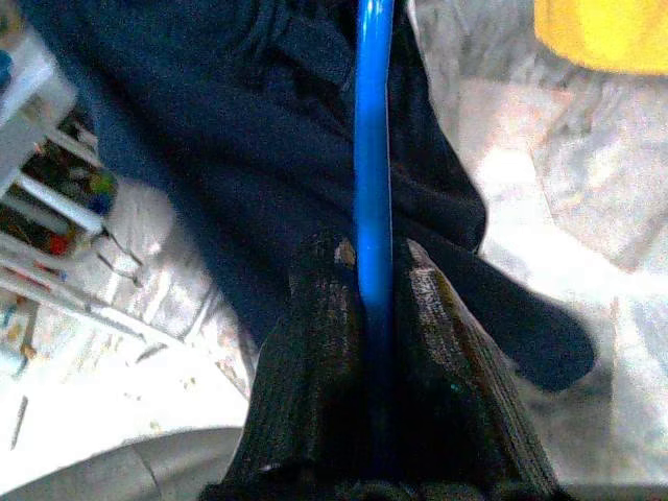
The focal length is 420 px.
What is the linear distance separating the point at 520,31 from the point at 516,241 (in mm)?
661

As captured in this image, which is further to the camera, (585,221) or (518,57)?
(518,57)

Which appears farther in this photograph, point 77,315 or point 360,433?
point 77,315

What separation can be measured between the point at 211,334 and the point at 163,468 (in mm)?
858

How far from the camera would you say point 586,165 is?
0.869 metres

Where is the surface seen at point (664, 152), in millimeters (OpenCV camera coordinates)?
(634, -180, 805)

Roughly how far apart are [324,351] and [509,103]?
114.6cm

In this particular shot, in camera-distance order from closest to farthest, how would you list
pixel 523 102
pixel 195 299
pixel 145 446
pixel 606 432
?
pixel 145 446 → pixel 606 432 → pixel 523 102 → pixel 195 299

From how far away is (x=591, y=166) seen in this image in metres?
0.863

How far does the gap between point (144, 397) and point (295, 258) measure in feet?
4.360

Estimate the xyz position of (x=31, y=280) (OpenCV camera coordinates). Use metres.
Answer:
(-0.663, 0.074, 0.927)

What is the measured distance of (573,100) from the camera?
96.0 centimetres

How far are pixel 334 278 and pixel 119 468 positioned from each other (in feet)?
1.166

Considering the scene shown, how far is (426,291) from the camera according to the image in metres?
0.073

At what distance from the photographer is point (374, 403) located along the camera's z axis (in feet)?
0.224

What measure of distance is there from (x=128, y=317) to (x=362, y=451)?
106.1 centimetres

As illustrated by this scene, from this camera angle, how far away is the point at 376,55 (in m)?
0.083

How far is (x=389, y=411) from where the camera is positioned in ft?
0.224

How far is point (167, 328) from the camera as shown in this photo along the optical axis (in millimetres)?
1312

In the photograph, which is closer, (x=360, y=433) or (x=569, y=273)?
(x=360, y=433)

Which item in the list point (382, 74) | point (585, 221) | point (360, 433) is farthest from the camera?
point (585, 221)

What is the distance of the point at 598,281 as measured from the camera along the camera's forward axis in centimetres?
75.8

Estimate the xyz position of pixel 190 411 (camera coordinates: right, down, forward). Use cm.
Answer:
(-36.8, 42.6, 108.8)
